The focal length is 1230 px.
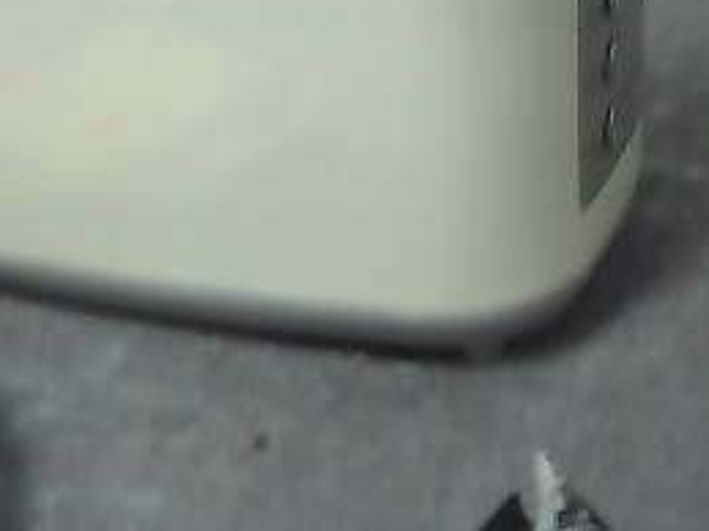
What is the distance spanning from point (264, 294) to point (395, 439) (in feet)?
0.196

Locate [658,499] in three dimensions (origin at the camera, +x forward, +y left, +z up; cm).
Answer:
(31.1, -7.8, -6.1)

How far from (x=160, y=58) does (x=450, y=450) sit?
0.129 m

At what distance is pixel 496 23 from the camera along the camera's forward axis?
1.003 feet

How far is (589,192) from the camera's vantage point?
0.358 metres

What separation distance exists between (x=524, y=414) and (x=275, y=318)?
80 millimetres

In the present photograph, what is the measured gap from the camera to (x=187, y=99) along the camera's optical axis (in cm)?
33.8

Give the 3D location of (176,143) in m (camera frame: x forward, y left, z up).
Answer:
(0.348, 0.048, 0.033)

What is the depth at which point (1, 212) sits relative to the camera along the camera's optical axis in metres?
0.390

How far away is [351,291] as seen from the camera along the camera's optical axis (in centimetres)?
35.4

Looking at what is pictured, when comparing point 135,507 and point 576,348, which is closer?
point 135,507

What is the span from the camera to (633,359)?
36.2 centimetres

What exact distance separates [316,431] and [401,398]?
0.027 meters

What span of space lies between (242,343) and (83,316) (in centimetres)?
5.5

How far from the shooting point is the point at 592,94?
342 millimetres

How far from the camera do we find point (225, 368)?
1.240ft

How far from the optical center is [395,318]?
35.5 centimetres

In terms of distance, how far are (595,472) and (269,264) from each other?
0.110 metres

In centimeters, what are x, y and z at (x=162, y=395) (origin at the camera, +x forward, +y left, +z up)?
(36.9, 5.4, -3.8)
